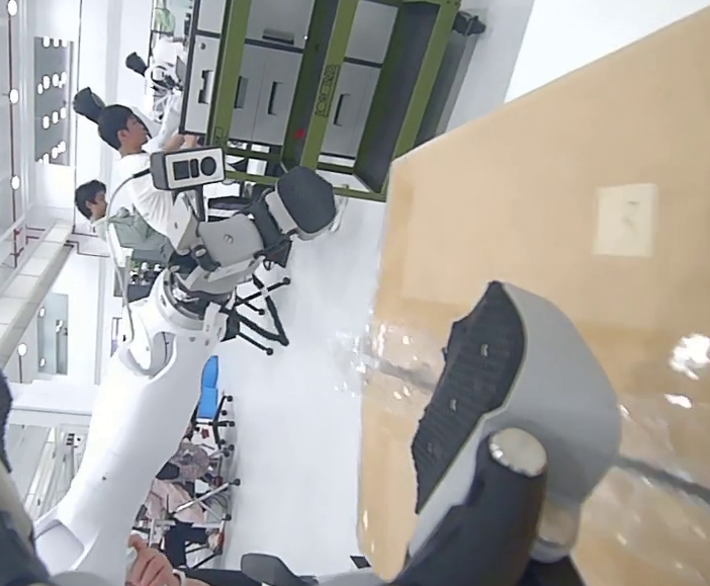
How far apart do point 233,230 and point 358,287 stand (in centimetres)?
180.3

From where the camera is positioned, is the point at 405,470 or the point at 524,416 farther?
the point at 405,470

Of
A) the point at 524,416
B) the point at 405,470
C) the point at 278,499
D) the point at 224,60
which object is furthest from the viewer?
the point at 278,499

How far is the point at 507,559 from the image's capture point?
0.225 feet

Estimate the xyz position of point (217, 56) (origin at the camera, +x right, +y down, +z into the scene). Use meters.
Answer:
(-0.441, -0.774, 1.501)

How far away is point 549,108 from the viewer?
0.576ft

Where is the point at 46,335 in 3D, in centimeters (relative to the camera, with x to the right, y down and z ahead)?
(-379.8, 53.4, 528.3)

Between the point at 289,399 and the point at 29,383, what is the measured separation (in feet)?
14.58

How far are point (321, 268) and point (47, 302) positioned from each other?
4.46 metres

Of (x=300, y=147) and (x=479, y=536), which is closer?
(x=479, y=536)

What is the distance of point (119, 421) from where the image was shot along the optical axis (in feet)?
1.35

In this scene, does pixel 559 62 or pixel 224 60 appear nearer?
pixel 559 62

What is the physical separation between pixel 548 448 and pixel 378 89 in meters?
1.81

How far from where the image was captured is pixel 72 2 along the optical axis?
533.4 centimetres

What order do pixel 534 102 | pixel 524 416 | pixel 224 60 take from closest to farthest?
pixel 524 416
pixel 534 102
pixel 224 60

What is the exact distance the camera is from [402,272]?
9.77 inches

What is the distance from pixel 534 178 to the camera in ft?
0.59

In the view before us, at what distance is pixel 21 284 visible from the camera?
5.24 m

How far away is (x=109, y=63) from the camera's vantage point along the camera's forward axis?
545.7 cm

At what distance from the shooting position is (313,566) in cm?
225.5

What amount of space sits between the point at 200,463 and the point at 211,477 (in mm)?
164

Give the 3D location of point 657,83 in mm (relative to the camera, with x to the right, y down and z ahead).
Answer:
(80, -55, 143)

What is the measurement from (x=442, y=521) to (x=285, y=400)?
2906 millimetres
